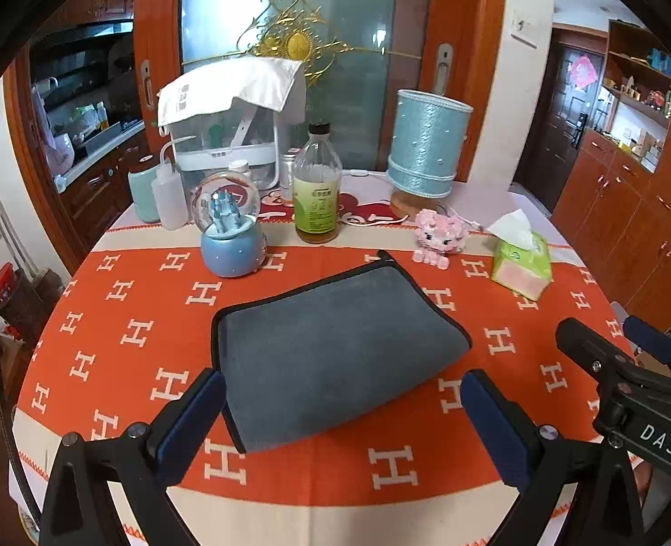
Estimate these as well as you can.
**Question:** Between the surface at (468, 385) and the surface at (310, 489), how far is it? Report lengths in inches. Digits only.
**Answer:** 8.4

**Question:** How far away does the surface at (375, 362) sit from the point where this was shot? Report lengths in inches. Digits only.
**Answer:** 11.9

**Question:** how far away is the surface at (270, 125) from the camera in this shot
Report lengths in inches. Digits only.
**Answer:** 19.9

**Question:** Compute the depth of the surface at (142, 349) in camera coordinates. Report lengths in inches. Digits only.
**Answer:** 12.0

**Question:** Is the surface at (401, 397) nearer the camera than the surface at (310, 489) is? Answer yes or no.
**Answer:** No

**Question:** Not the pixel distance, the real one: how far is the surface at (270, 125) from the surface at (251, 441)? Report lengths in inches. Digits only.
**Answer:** 21.3

